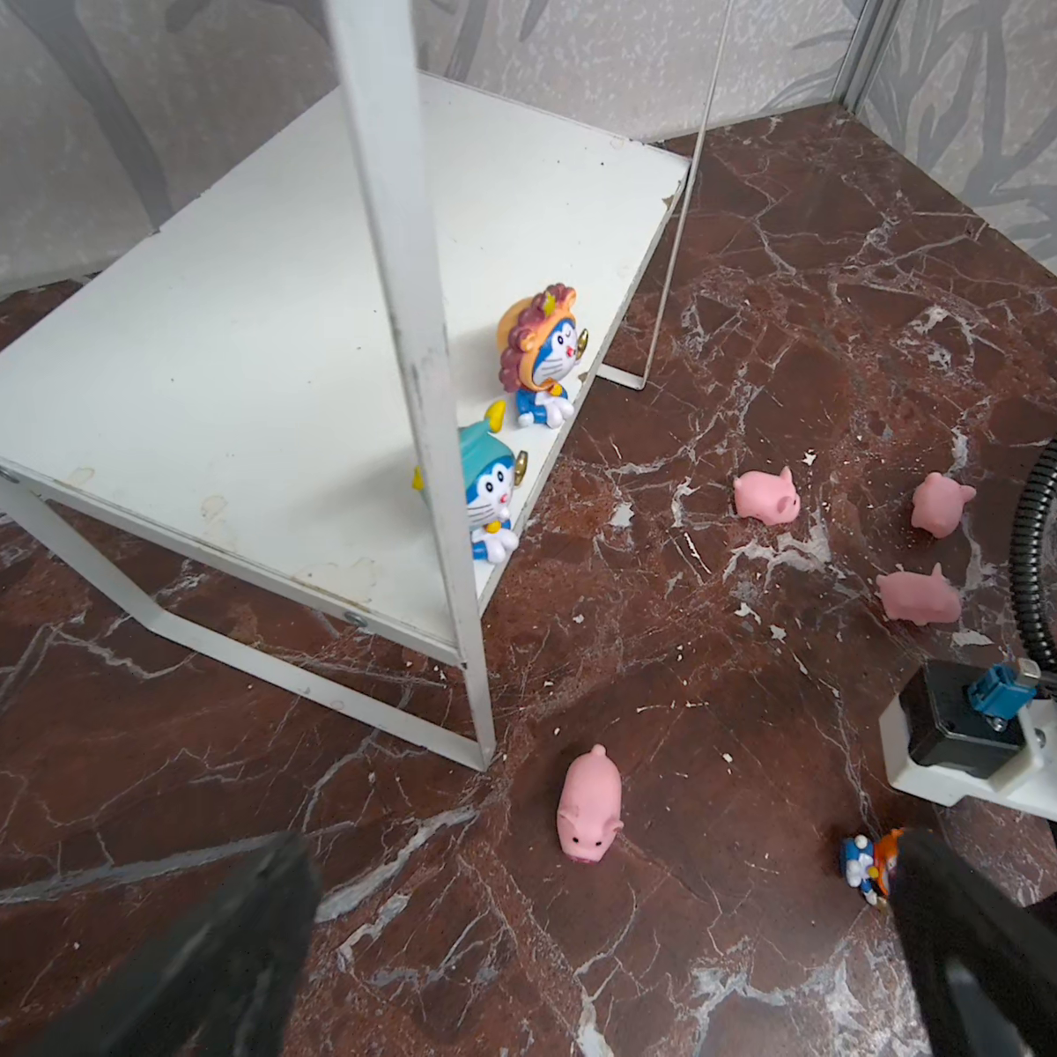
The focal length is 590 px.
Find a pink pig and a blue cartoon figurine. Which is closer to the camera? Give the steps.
Pink pig: at (587, 820), depth ≈ 29.0 cm
Blue cartoon figurine: at (540, 339), depth ≈ 19.6 cm
Comparison: 19.6 < 29.0
Closer: blue cartoon figurine
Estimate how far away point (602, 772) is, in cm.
30.3
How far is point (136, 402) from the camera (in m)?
0.212
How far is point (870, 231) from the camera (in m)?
0.620
